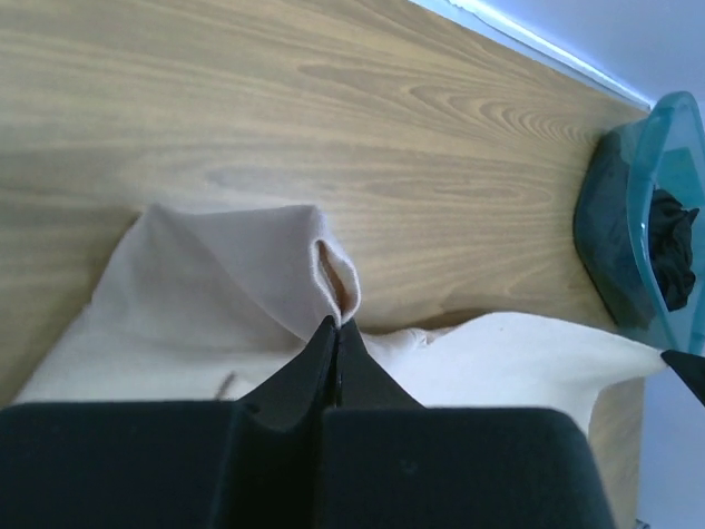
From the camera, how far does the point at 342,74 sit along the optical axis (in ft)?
0.944

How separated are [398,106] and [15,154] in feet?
0.769

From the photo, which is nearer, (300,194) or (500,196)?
(300,194)

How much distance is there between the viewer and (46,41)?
0.188 m

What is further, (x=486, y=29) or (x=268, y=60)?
(x=486, y=29)

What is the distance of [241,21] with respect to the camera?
0.793 ft

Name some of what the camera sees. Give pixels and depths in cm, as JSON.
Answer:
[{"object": "tan cloth", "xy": [221, 287], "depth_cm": 23.1}]

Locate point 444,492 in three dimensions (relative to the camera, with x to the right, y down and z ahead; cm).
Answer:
(0.6, 1.5, 2.9)

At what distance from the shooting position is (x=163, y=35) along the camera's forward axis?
0.711 feet

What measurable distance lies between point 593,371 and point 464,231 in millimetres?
246

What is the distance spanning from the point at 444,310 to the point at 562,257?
22.0 cm

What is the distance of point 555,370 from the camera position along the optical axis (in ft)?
1.490

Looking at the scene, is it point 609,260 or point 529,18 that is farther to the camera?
point 609,260

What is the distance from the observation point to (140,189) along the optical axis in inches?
8.48

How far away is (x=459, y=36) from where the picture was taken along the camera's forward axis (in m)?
0.360

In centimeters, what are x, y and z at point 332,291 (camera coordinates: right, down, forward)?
(-0.7, 0.9, 15.3)

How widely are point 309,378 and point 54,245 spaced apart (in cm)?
16.5

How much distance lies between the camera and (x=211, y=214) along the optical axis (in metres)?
0.234
